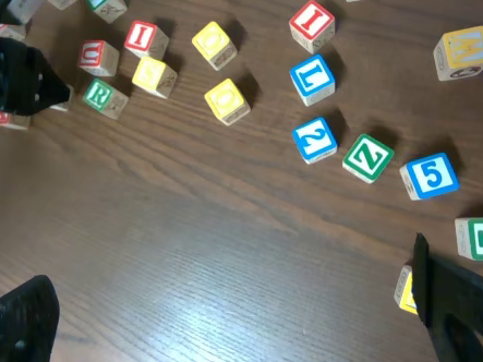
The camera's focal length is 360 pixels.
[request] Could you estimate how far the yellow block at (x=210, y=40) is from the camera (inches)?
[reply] 13.5 in
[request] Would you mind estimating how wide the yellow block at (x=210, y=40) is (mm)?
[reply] 30 mm
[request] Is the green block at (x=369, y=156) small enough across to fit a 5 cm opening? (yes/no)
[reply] Yes
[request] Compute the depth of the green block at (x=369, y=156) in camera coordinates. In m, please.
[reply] 0.286 m
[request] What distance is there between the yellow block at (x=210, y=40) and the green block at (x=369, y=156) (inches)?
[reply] 7.1 in
